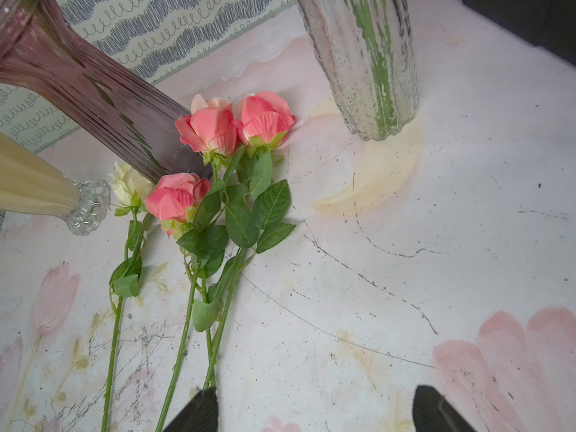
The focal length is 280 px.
How far is the purple vase at 22,47 from my fingertips?
A: 31 cm
B: 60 cm
A
Gripper-to-big pink rose at 267,119 alignment offset, please.
A: left 5 cm, then down 6 cm
B: left 5 cm, then up 6 cm
C: right 5 cm, then down 6 cm
D: right 5 cm, then up 6 cm
B
For alignment with the orange rose stem at 194,279, is a rightward move of the end effector required?
A: Yes
B: No
B
how far do the fingers have to go forward to get to the big pink rose at 267,119
A: 46 cm
B: 28 cm
B
Would the hand remain short of the orange rose stem at 194,279 following a 10 cm forward move along its axis?
A: Yes
B: No
A
